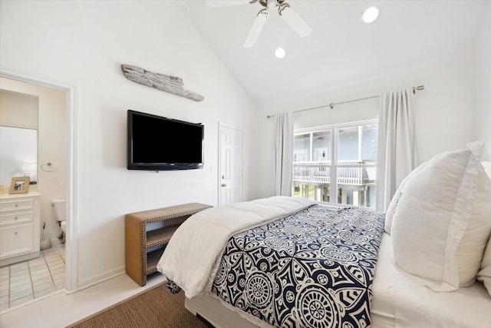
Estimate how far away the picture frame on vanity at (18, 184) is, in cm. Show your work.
Edges: (10, 185), (29, 185)
Physical span ≈ 25.1 cm
Span in pixels = 29 - 10 = 19 px
Focal length ≈ 200 px
Depth = focal length * physical span / span in pixels = 200 * 25.1 / 19 = 264.2 cm
